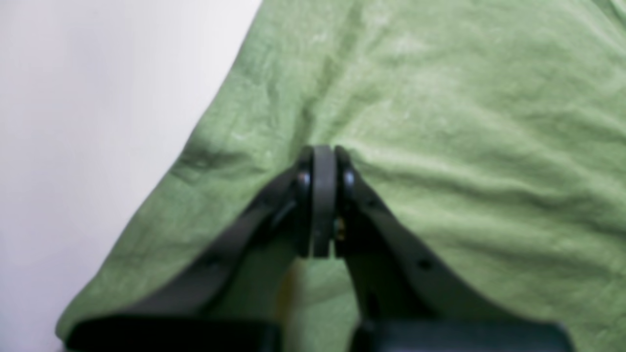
Q: how far is it the spot at 33,127 to the spot at 371,76
(Unit: meters) Tell me briefly.
A: I get 0.195 m.
Q: Is the spot at 371,76 less than 0.35 m from the camera?
A: yes
Q: Given the spot at 581,273 and the spot at 41,205, return the one farther from the camera. Tell me briefly.
A: The spot at 581,273 is more distant.
Q: Would you say the spot at 257,27 lies more than 0.07 m from where the camera is?
A: yes
Q: So how far away from us is the spot at 537,108 in this picture in meters? Tell me briefly.
A: About 0.177 m from the camera.
Q: Estimate how far from the lens the spot at 78,242 is. (Unit: meters) Tell me briefly.
A: Around 0.142 m.
